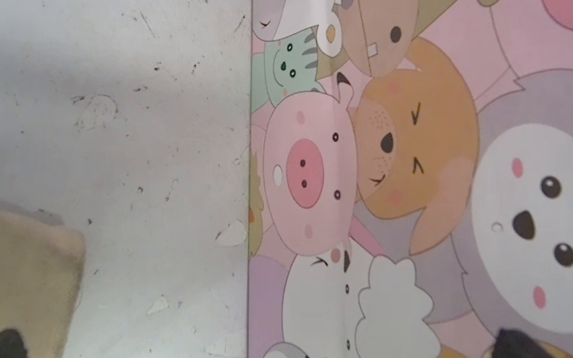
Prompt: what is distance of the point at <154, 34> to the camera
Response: 209 millimetres

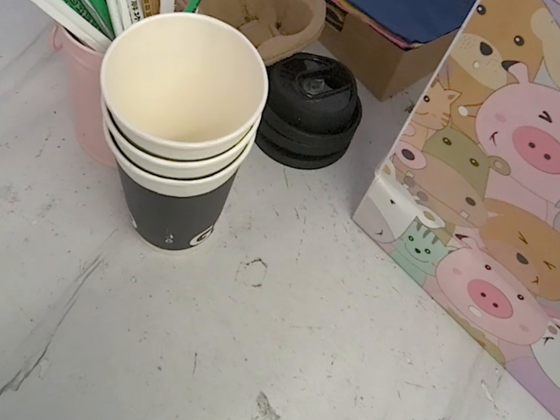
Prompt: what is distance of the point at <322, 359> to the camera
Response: 362 millimetres

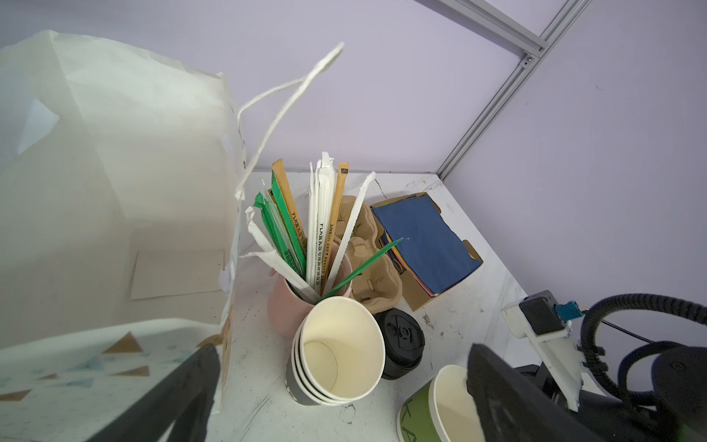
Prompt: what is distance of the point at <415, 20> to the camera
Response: 462 millimetres

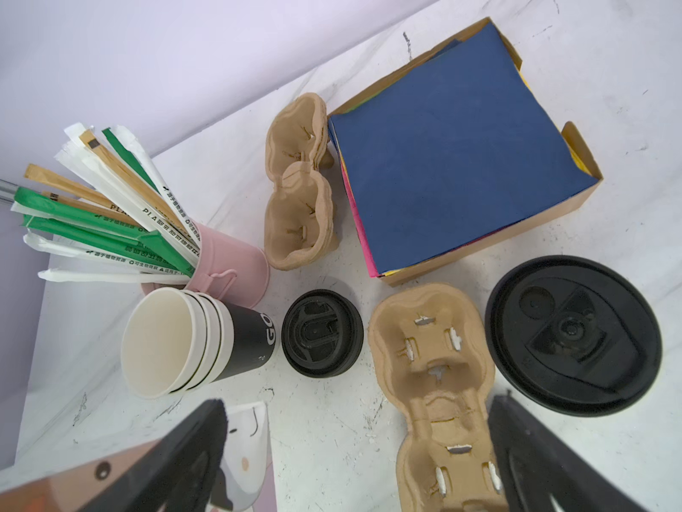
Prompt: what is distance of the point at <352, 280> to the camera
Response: 356 millimetres

